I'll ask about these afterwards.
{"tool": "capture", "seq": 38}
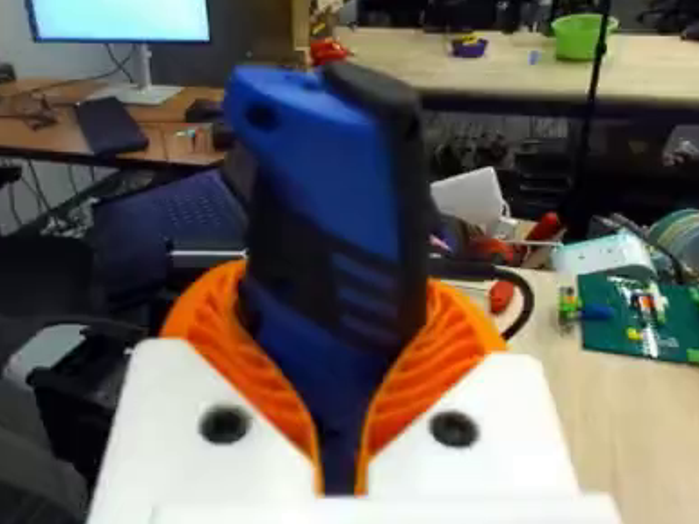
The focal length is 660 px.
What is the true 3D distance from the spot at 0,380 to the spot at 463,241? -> 31 in
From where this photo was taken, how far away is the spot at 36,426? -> 16 in
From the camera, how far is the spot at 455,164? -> 112 in
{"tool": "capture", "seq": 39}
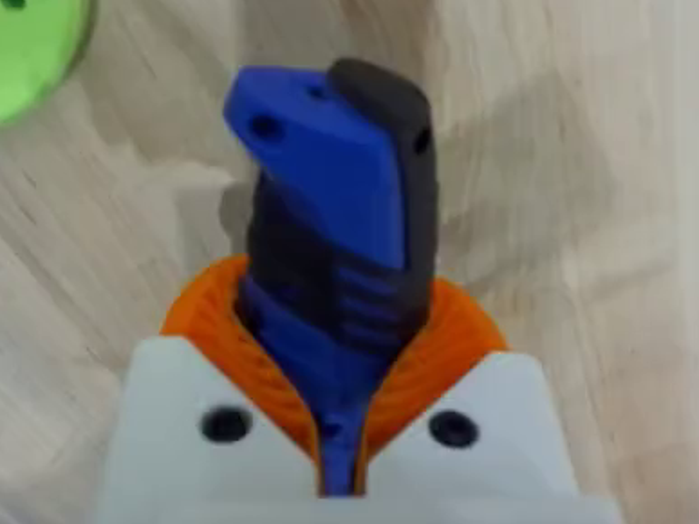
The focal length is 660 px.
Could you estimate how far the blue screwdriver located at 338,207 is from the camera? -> 6 in
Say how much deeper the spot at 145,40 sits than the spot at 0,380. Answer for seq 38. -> 58 in
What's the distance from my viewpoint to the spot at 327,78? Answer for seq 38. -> 6 in
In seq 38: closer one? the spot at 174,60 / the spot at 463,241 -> The spot at 463,241
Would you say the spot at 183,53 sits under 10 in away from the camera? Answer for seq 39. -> Yes
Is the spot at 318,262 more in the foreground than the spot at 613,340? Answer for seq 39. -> Yes
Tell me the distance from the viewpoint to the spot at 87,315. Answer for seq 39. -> 10 in
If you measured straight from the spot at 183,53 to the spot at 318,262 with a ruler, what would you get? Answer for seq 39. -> 3 in
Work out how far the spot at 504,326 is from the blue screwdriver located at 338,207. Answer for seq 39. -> 6 in
